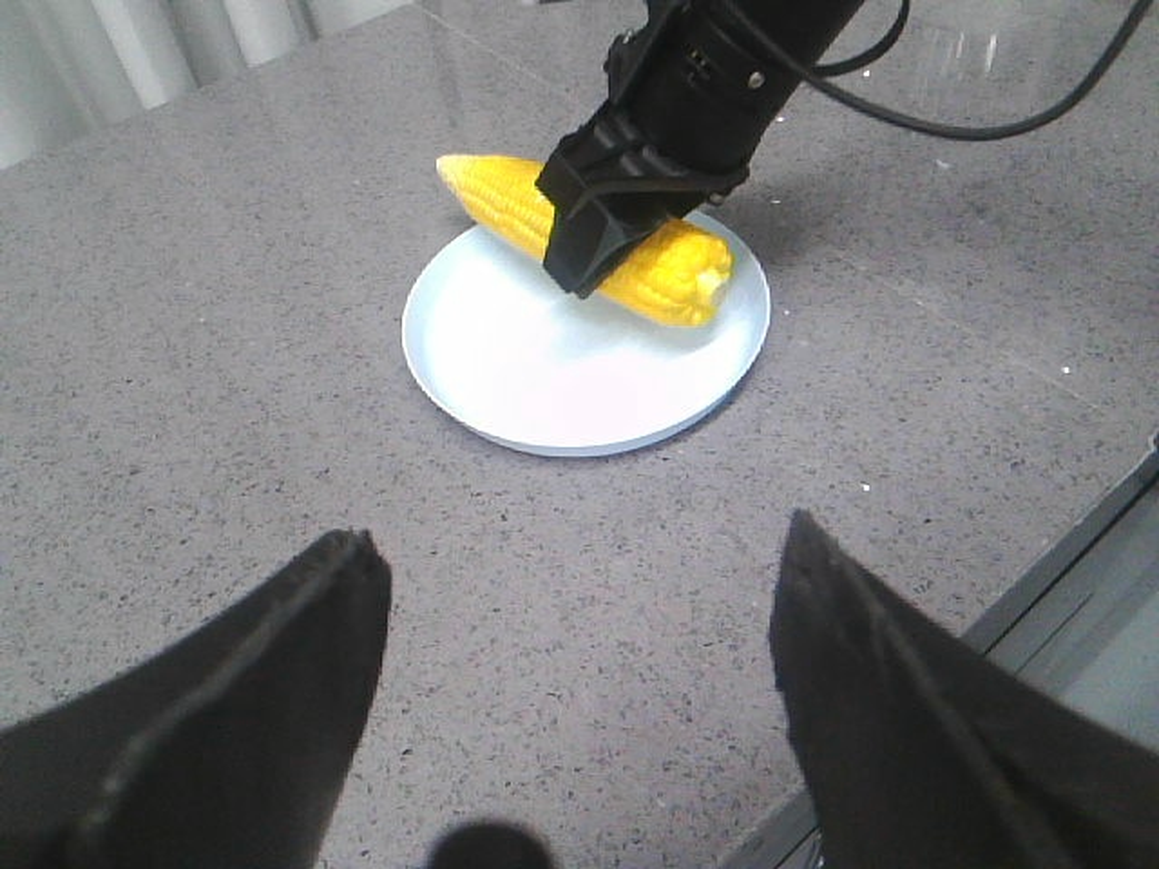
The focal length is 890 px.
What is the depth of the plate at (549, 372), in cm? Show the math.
Actual span ≈ 17.6 cm
Edges: (405, 349), (768, 326)
Apparent span = √((768 − 405)² + (349 − 326)²) = 364 px
Distance = focal length × actual span / apparent span = 890 × 17.6 / 364 = 43.0 cm
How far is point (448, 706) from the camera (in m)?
0.332
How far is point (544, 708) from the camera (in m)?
0.328
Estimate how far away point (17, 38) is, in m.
0.605
